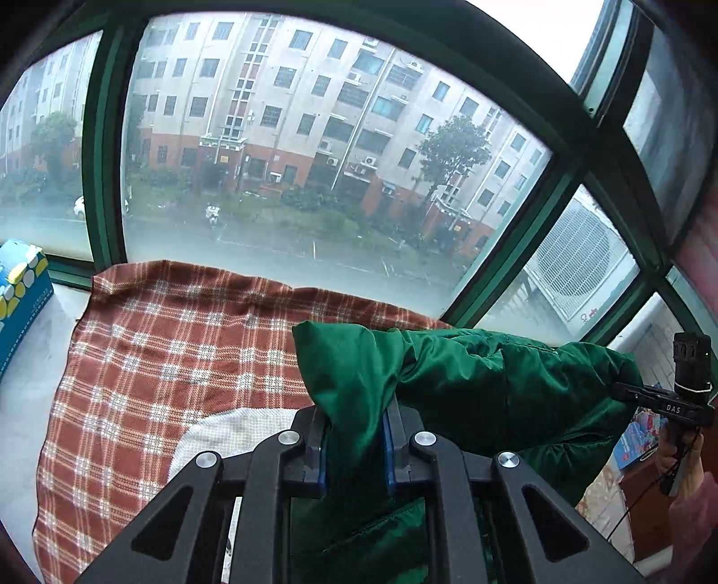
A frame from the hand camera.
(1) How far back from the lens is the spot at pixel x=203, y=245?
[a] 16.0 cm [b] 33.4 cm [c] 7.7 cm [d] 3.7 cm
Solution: b
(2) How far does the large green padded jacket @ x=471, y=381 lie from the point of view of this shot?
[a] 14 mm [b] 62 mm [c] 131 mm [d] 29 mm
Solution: c
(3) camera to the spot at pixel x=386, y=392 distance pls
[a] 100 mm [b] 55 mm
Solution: a
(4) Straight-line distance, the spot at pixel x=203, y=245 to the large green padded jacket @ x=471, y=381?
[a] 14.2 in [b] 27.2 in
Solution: a
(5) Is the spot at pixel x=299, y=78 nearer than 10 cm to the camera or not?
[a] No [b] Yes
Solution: a
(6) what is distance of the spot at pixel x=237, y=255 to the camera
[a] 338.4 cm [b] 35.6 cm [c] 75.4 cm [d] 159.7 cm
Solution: b
